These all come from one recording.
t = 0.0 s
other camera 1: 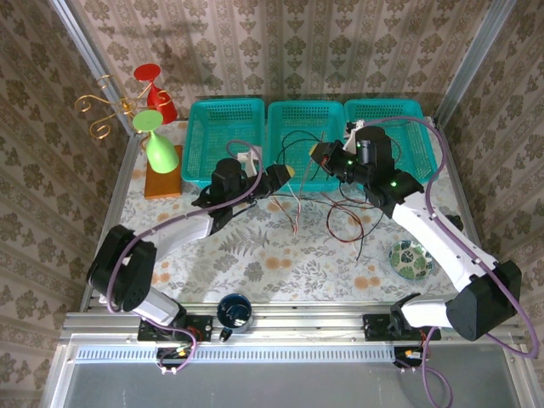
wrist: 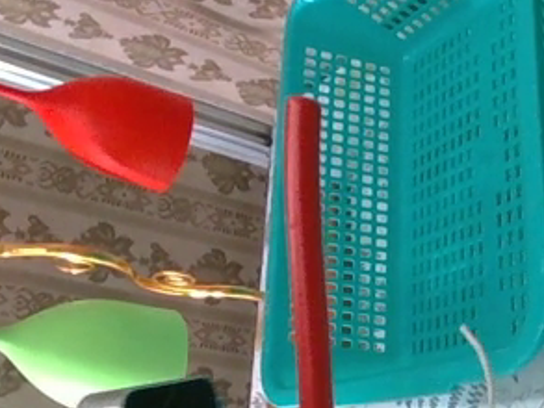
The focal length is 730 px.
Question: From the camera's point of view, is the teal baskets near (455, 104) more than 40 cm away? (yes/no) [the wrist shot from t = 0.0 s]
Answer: yes

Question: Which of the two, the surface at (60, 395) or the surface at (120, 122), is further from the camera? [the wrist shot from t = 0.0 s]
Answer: the surface at (120, 122)

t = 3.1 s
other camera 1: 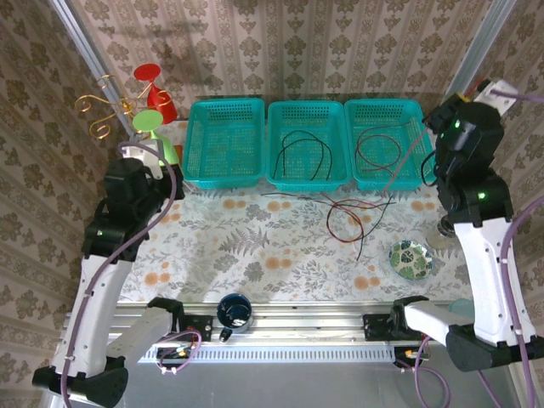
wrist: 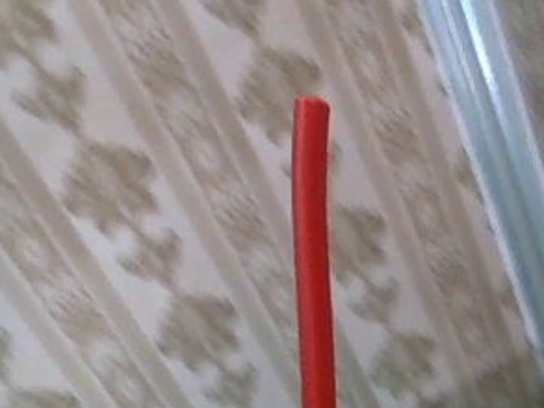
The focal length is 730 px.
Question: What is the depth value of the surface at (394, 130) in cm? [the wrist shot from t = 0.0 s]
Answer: 61.6 cm

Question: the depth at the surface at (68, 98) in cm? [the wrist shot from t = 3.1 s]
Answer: 50.2 cm

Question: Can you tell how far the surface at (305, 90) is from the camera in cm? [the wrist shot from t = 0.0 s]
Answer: 60.6 cm

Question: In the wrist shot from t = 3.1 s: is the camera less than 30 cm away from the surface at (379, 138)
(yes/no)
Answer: no

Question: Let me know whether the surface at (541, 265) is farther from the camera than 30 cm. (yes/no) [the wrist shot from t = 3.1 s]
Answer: yes

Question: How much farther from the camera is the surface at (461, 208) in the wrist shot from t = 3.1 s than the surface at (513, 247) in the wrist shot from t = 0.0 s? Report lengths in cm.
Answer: 14.5 cm

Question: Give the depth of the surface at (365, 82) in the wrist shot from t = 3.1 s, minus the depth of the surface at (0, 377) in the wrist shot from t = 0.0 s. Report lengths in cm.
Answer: -15.3 cm

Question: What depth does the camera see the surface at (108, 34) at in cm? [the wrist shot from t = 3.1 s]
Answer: 49.8 cm

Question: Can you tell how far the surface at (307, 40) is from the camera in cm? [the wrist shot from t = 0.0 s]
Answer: 61.9 cm

